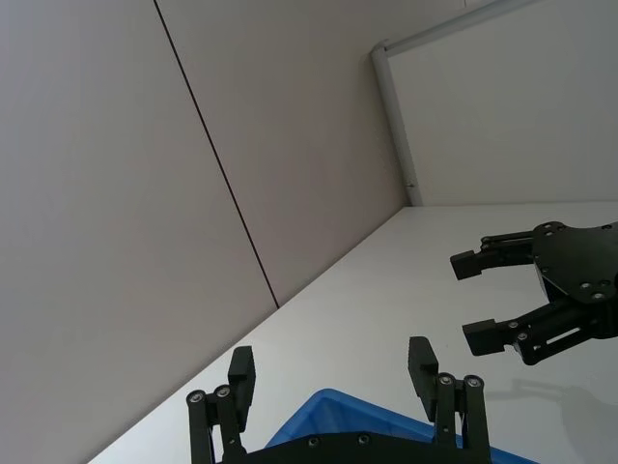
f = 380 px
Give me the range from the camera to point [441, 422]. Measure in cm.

14.2 cm

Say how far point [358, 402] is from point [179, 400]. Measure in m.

0.288 m

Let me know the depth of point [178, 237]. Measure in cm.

50.9 cm

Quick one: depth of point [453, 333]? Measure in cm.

45.0 cm

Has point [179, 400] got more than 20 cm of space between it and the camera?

Yep

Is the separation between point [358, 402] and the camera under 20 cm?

Nope

